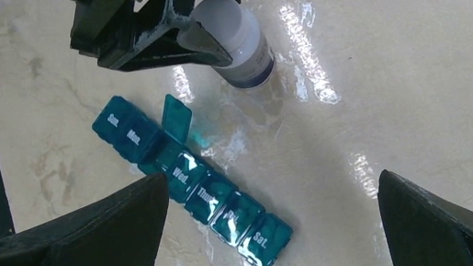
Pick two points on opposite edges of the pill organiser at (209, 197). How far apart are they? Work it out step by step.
Actual size ~ 20.0 cm
Edge pixels: (113, 96), (286, 244)
Size in pixels = sqrt((286 - 113)**2 + (244 - 96)**2) = 228 px
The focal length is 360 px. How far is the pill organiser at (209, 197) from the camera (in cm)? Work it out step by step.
Distance = focal length * actual size / size in pixels = 360 * 20.0 / 228 = 31.6 cm
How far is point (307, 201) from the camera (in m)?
0.30
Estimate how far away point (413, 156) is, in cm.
29.2
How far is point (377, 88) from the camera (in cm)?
30.6
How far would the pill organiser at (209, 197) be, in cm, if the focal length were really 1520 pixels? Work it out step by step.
Distance = focal length * actual size / size in pixels = 1520 * 20.0 / 228 = 133.3 cm
